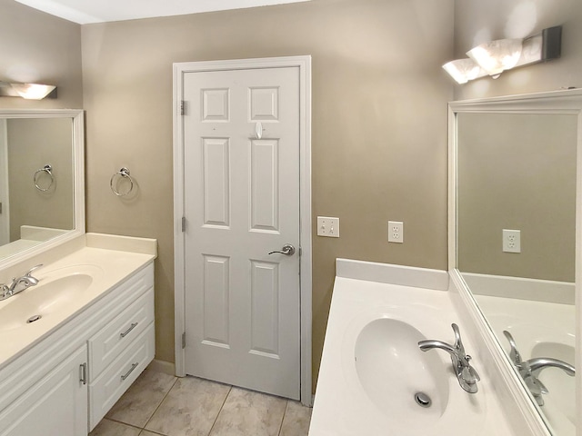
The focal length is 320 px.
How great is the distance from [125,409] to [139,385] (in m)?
0.20

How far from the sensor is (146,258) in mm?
2127

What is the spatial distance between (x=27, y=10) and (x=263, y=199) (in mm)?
1698

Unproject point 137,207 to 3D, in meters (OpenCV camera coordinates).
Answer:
(-1.04, -0.07, 2.18)

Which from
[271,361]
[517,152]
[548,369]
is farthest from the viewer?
[271,361]

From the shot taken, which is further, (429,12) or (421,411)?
(429,12)

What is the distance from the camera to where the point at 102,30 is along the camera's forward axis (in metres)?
2.11

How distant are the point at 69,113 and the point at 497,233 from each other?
2.46 metres

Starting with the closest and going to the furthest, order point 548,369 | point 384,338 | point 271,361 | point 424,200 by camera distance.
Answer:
point 548,369, point 384,338, point 424,200, point 271,361

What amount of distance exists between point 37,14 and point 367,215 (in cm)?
224

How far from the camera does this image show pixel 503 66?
1.03 m

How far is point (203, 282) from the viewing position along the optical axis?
2.12 m

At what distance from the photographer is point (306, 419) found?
193cm

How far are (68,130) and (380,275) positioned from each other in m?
2.17

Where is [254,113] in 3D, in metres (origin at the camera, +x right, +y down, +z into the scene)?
(-0.22, -0.61, 1.90)

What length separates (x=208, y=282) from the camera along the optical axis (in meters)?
2.11

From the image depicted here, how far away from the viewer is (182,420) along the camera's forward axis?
191cm

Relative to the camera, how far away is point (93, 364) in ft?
5.36

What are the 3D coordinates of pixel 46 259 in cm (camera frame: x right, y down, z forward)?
(-149, 25, 197)

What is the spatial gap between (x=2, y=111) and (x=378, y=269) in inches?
85.1

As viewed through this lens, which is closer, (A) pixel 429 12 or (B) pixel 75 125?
(A) pixel 429 12

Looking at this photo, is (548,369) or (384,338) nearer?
(548,369)

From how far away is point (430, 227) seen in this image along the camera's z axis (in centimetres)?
174
